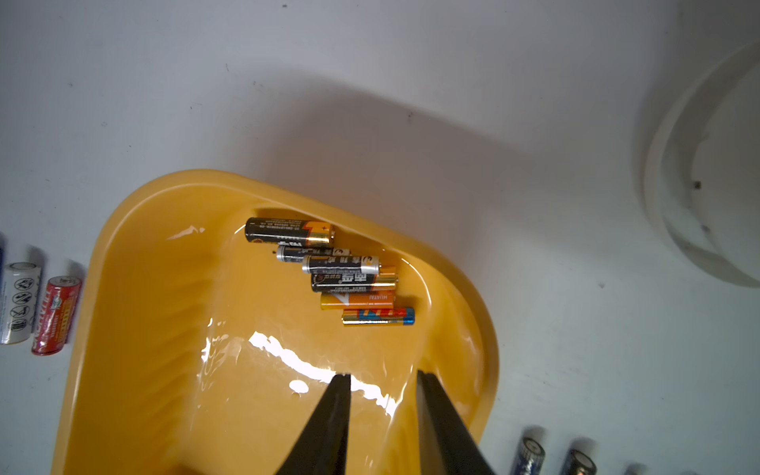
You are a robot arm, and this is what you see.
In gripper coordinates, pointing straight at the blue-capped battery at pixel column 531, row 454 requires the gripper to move down.
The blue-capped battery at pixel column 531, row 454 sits 14 centimetres from the gripper's fingertips.
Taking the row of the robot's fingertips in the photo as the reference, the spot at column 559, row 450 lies below it.
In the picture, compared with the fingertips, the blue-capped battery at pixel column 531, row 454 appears lower.
